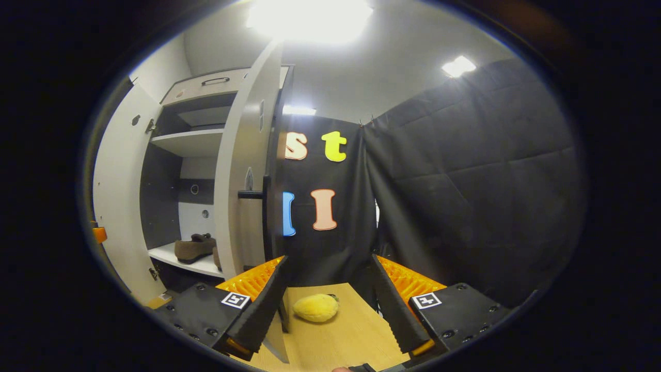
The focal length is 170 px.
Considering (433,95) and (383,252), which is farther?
(383,252)

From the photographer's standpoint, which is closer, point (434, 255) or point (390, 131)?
point (434, 255)

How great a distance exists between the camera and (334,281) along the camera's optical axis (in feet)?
3.575

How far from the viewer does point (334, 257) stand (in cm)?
113.5

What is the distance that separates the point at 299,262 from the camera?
1049 mm

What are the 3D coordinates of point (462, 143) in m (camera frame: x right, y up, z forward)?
(0.626, 0.249, 0.571)

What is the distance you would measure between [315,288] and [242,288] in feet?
3.103

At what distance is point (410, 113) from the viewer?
87.5 centimetres

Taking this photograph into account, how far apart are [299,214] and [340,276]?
0.633 m

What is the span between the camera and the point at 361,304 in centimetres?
59.0

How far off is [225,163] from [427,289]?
19.9cm

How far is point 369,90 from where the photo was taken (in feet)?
3.835

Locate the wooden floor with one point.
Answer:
[350,336]

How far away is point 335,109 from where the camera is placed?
4.279 feet

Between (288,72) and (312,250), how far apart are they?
1166 mm

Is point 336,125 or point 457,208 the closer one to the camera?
point 457,208

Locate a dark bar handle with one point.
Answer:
[252, 195]

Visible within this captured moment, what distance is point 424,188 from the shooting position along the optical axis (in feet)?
2.548

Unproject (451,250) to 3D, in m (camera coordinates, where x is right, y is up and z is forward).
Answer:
(0.564, -0.320, 0.569)
